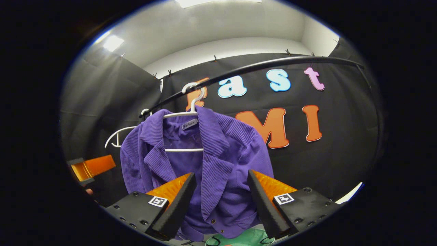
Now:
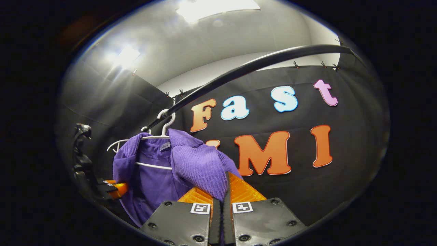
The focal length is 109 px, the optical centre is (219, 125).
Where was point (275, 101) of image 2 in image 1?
[270, 82]
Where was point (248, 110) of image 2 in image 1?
[245, 89]
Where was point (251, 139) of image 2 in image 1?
[251, 114]
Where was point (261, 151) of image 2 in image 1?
[261, 126]
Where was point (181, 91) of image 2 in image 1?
[170, 72]
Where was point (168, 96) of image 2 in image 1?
[155, 78]
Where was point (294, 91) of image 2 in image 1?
[287, 74]
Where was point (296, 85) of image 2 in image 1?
[288, 69]
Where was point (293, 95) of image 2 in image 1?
[287, 77]
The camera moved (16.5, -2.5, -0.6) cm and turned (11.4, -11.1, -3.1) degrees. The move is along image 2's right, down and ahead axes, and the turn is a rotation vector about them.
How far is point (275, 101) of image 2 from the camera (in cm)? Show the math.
In image 1: (270, 82)
Lens distortion: too large to triangulate
Estimated depth: about 76.4 cm
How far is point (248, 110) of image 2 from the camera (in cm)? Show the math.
In image 1: (245, 89)
Lens distortion: too large to triangulate
Estimated depth: about 84.7 cm
